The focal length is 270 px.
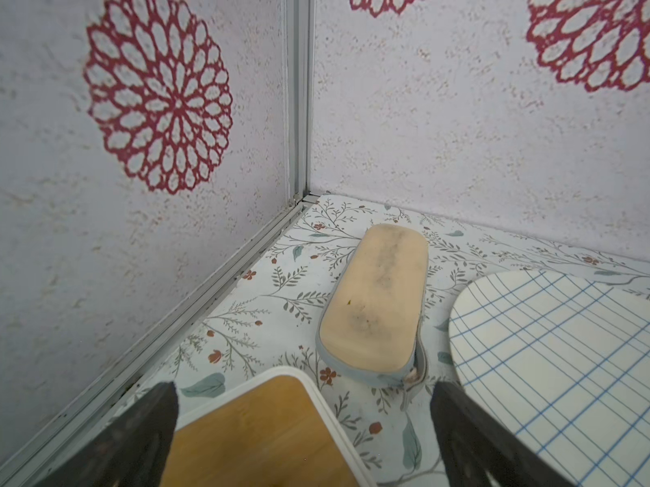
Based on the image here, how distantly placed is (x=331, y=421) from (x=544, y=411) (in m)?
0.170

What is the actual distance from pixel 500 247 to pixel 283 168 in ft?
1.168

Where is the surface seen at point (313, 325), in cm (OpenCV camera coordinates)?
(-1.2, 7.3, 25.9)

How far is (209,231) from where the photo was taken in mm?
353

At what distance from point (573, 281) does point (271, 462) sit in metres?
0.352

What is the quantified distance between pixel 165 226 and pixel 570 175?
20.49 inches

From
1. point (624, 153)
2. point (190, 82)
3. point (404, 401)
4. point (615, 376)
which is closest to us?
point (404, 401)

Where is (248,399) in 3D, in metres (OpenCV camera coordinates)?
(-0.042, 0.079, 0.144)

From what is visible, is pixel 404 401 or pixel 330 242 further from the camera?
pixel 330 242

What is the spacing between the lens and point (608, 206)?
39.7 centimetres

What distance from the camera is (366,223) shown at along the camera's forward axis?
16.33 inches

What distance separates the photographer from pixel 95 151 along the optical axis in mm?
206

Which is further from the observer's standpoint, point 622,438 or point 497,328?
point 497,328

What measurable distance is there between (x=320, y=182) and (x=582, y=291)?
397mm

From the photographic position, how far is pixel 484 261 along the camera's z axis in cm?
35.4

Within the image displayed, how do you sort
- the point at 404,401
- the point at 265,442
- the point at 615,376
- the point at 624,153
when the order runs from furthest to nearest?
the point at 624,153
the point at 615,376
the point at 404,401
the point at 265,442

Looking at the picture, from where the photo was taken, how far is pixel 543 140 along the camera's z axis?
0.386 metres

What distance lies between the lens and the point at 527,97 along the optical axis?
14.59 inches

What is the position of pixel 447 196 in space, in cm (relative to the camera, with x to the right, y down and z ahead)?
(19.8, -7.3, 46.4)

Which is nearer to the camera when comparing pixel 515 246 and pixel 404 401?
pixel 404 401

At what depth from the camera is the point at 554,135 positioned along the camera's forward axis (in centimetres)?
38.0

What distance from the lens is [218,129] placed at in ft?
1.072

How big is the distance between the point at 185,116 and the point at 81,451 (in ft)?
0.964
